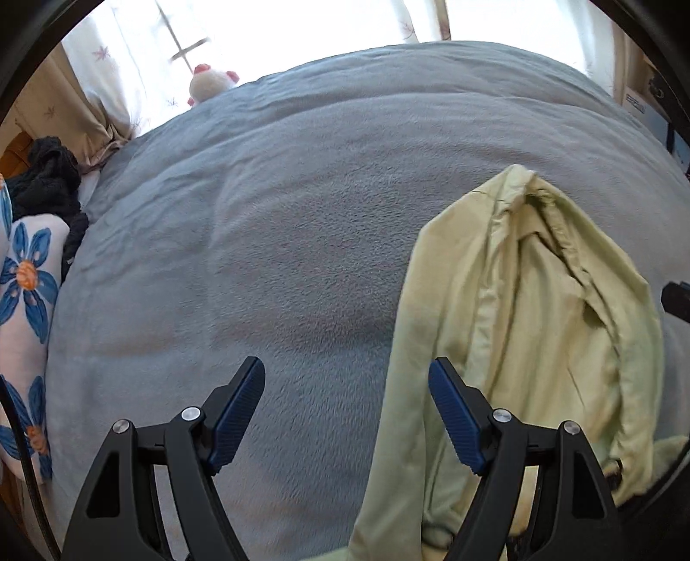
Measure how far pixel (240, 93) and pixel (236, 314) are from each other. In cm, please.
57.2cm
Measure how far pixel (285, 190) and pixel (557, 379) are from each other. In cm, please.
26.2cm
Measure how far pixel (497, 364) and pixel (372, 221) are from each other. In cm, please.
13.4cm
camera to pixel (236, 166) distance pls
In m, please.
0.287m
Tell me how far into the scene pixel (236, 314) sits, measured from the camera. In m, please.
0.197m
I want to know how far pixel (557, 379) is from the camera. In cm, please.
10.8cm
